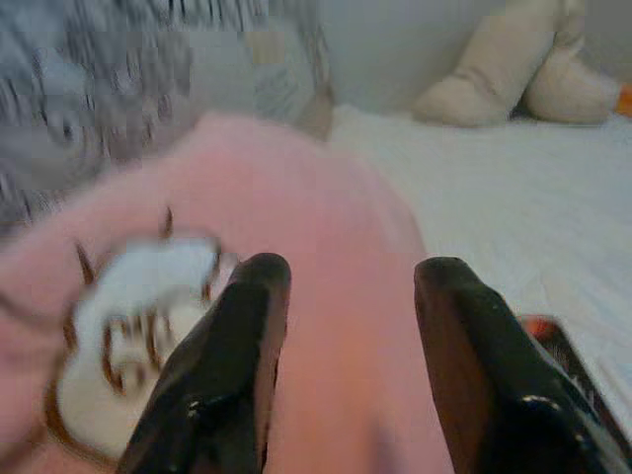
front-most of the spot at pixel x=367, y=246, the spot at pixel x=282, y=286 = spot at pixel x=282, y=286
the spot at pixel x=605, y=369 → the spot at pixel x=88, y=183 length (centimeters) = 40.8
distance the spot at pixel x=499, y=81 to the spot at pixel x=282, y=286 (centimeters) = 108.0
